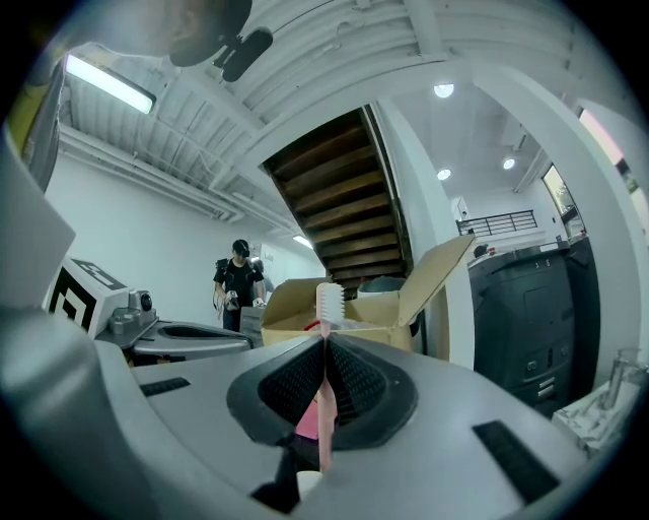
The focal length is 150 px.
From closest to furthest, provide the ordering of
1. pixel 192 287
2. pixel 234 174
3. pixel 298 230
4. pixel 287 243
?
pixel 234 174
pixel 192 287
pixel 298 230
pixel 287 243

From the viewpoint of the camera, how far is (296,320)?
0.799 metres

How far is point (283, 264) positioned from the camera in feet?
11.214

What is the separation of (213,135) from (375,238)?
7.861 feet

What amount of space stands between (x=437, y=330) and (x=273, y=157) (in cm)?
218.3

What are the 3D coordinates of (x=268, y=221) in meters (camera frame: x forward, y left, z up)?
(2.710, 1.061, 0.682)

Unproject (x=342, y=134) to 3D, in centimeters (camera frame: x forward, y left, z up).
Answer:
(124.4, -16.3, 120.0)

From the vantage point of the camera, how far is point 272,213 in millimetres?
2394

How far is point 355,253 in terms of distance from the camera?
2.307 metres

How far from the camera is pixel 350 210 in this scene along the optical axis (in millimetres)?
1803

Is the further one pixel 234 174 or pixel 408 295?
pixel 234 174

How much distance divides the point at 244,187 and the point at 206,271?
1460mm

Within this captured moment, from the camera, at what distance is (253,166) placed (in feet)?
4.913

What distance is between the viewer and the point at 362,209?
1.724 meters

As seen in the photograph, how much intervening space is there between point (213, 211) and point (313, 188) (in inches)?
69.12

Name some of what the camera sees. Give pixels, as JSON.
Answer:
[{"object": "pink toothbrush", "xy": [323, 412]}, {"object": "person", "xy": [239, 285]}]

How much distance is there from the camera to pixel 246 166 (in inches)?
58.42

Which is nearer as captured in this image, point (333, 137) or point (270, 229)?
point (333, 137)
